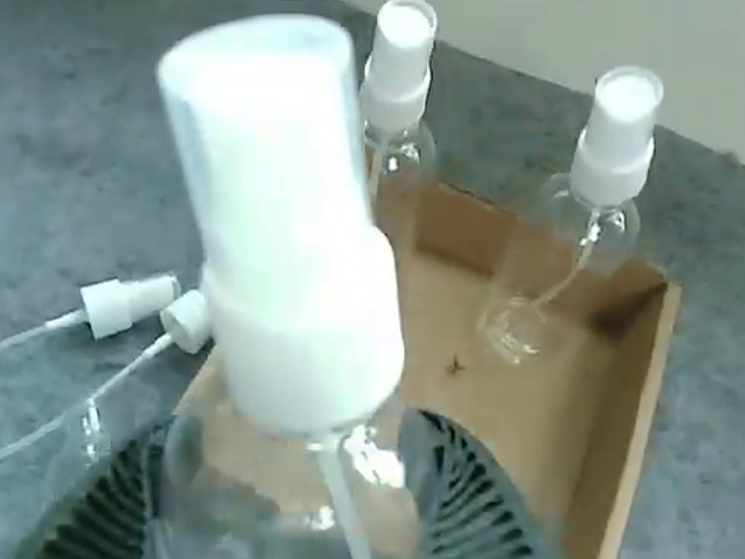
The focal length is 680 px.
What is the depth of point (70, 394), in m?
0.28
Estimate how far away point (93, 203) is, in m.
0.34
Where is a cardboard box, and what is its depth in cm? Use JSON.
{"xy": [565, 418], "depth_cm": 29.1}
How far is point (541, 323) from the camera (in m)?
0.30
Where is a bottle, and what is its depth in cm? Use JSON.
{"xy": [574, 232], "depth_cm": 23.6}
